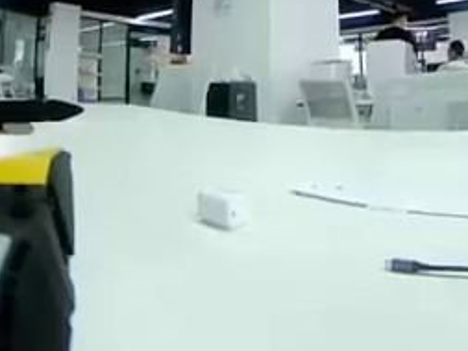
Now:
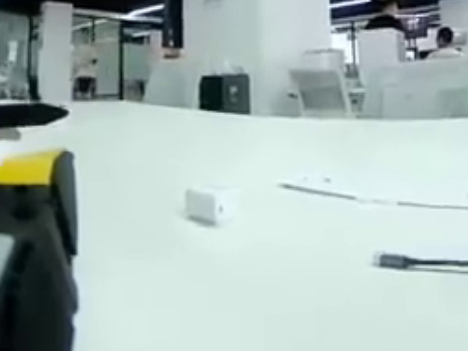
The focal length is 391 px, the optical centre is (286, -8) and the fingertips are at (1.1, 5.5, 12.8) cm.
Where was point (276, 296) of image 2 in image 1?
[289, 298]
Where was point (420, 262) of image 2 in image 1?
[430, 267]
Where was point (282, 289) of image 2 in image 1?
[294, 291]
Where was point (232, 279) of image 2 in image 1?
[245, 282]
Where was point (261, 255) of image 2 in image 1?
[274, 259]
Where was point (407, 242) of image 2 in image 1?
[418, 249]
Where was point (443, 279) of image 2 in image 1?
[451, 284]
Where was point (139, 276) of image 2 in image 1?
[151, 277]
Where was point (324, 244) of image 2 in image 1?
[336, 249]
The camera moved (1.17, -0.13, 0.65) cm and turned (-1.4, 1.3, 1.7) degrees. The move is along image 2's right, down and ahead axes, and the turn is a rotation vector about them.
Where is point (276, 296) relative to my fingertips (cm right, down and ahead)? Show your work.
Match in image 1: (289, 298)
Lens distortion: too large to triangulate
Estimated depth ≈ 21.1 cm
Right of the camera ≈ -0.7 cm
Down from the camera ≈ 21.2 cm
From the fingertips = (right, down, depth) − fingertips = (-0.7, 21.2, 21.1) − (1.1, 5.5, 12.8) = (-1.8, 15.7, 8.3) cm
If I closed now, would that point be between the fingertips? no
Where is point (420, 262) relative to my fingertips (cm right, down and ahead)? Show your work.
Match in image 1: (430, 267)
Lens distortion: too large to triangulate
Estimated depth ≈ 23.7 cm
Right of the camera ≈ 10.4 cm
Down from the camera ≈ 21.0 cm
From the fingertips = (right, down, depth) − fingertips = (10.4, 21.0, 23.7) − (1.1, 5.5, 12.8) = (9.3, 15.5, 10.9) cm
If I closed now, would that point be between the fingertips? no
